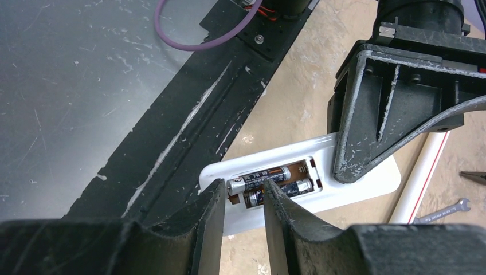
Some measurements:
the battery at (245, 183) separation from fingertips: 1 centimeter
